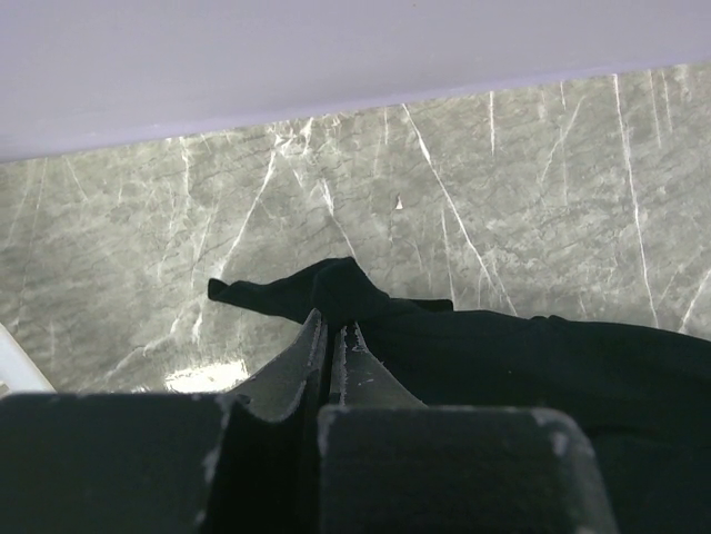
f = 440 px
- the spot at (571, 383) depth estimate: 34.4 cm
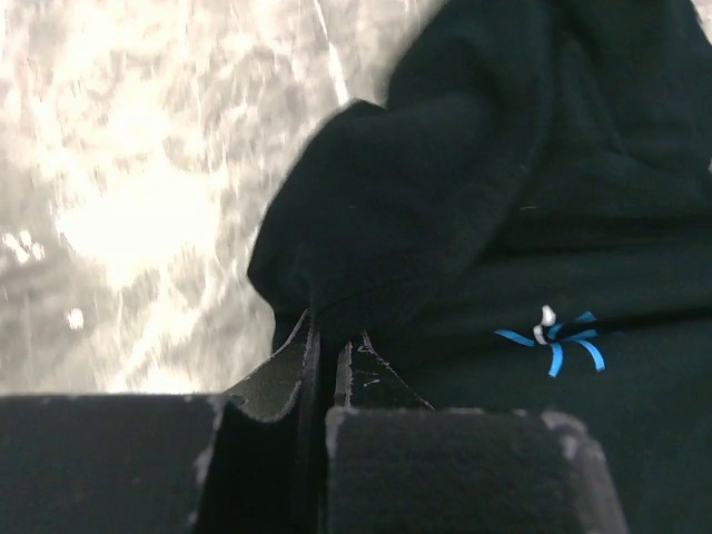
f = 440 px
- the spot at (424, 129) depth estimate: 17.4 cm
